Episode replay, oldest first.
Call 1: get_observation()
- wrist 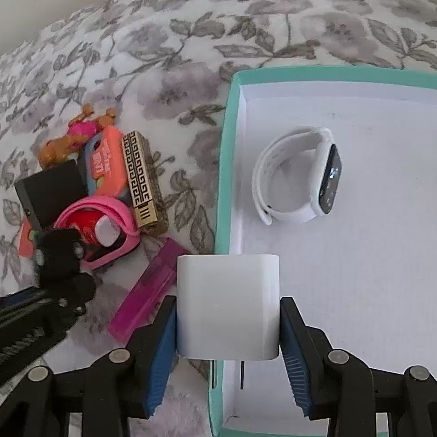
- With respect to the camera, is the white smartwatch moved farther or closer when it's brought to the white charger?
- closer
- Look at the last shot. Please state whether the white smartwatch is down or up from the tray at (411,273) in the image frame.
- up
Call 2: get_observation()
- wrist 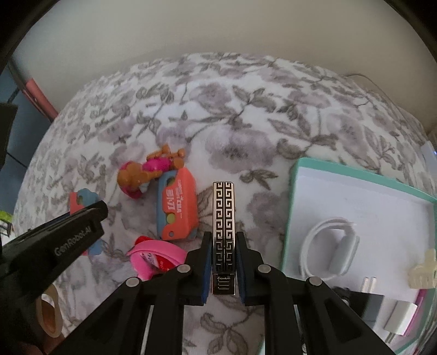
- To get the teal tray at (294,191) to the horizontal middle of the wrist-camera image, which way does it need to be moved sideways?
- left
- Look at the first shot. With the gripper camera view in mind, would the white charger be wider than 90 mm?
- nope
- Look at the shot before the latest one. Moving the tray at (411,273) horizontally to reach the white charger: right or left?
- left
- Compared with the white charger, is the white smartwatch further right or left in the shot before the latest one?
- right
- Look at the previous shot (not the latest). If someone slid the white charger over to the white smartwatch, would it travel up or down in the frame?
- up
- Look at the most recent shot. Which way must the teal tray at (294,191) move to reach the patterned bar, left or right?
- left
